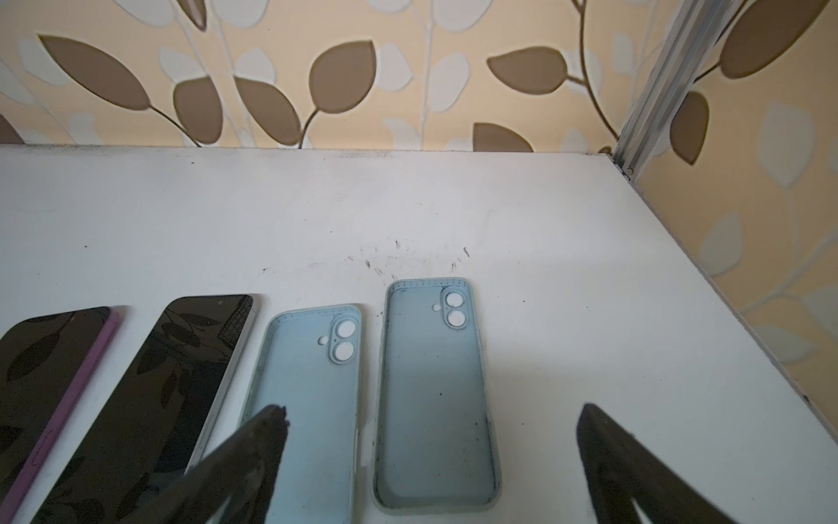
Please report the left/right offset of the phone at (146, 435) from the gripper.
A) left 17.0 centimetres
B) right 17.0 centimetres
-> A) left 17.0 centimetres
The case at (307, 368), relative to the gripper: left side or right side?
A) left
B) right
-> A) left
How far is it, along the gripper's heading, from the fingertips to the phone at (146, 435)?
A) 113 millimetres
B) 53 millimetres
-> B) 53 millimetres
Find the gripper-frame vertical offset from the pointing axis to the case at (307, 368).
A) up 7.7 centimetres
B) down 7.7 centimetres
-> B) down 7.7 centimetres
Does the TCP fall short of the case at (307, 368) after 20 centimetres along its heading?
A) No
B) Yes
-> A) No
